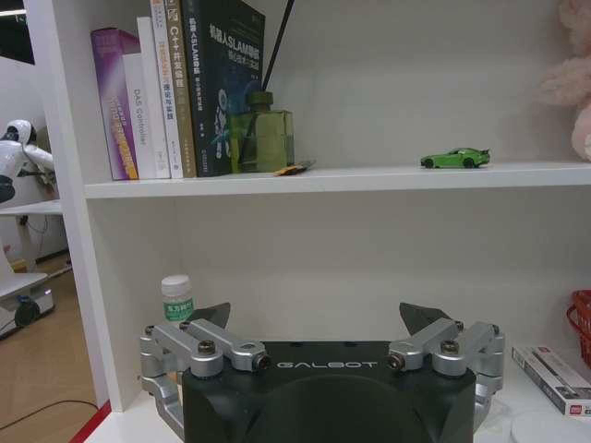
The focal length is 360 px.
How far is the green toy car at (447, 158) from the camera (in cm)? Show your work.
True size ≈ 8.1 cm
Opposite edges: (421, 158), (489, 158)
Size in pixels = 489 - 421 = 68 px
Distance from the camera = focal length · true size / size in pixels = 360 · 8.1 / 68 = 42.9 cm
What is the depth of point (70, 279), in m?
3.37
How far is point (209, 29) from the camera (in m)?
0.48
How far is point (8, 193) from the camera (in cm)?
245.7
